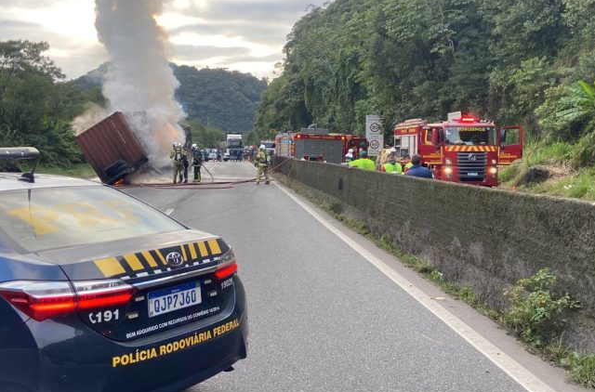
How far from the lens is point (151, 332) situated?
351 centimetres

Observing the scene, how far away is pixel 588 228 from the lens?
5.00 metres

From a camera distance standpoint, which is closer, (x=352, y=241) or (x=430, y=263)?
(x=430, y=263)

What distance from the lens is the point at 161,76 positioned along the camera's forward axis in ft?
113

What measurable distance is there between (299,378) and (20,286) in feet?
7.49

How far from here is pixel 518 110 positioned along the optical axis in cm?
2691

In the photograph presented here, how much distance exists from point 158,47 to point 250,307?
3055cm

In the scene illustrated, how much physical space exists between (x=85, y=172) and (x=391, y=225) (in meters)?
36.7

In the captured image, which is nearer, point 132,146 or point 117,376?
point 117,376

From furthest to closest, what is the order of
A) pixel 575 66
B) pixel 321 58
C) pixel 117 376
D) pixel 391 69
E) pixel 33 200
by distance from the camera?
1. pixel 321 58
2. pixel 391 69
3. pixel 575 66
4. pixel 33 200
5. pixel 117 376

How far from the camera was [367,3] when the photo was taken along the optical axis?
43.4m

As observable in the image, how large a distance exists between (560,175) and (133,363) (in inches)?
703

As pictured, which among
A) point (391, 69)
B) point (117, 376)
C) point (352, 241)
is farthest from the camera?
point (391, 69)

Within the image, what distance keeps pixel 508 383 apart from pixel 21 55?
5393 cm

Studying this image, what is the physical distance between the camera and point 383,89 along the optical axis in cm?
4182

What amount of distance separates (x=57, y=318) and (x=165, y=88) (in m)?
32.4

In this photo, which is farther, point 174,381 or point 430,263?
point 430,263

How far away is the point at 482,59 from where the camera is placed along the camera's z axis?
31.2m

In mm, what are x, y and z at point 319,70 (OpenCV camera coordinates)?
(2436, -14019, 69869)

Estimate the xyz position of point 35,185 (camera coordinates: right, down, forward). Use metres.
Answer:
(-1.78, -0.07, 4.31)

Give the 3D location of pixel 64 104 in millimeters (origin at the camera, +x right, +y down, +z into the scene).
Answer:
(-19615, -7722, 53235)

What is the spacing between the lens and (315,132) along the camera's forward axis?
40.1m

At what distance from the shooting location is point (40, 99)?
4774 cm
